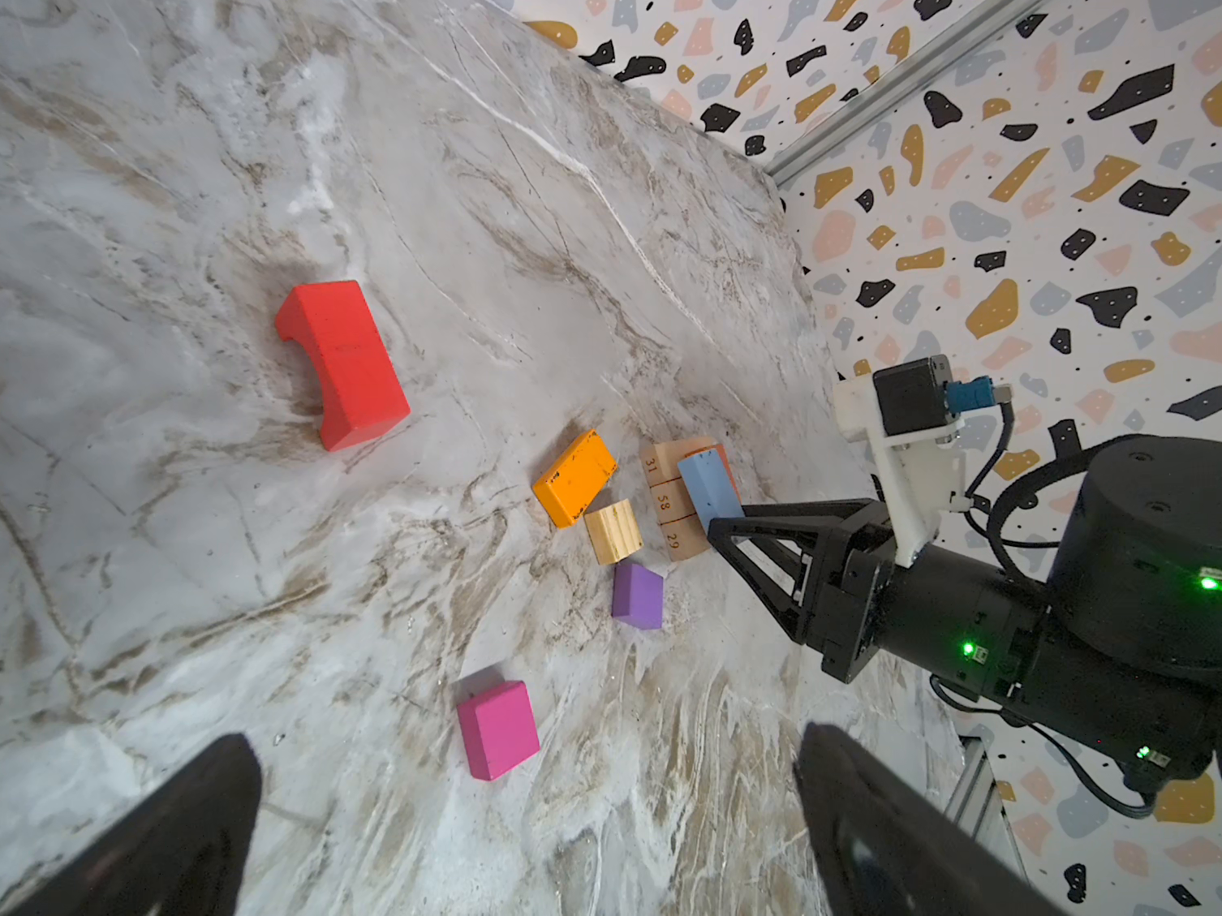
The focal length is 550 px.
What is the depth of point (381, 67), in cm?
33.0
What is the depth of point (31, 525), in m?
0.176
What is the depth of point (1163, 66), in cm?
53.2
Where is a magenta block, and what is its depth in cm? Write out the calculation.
Location: (497, 728)
Edge pixels: (463, 739), (535, 723)
Span in the image = sqrt((535 - 463)^2 + (739 - 723)^2) = 74 px
Real span: about 3.3 cm
Depth = focal length * real span / span in the image = 550 * 3.3 / 74 = 24.5 cm
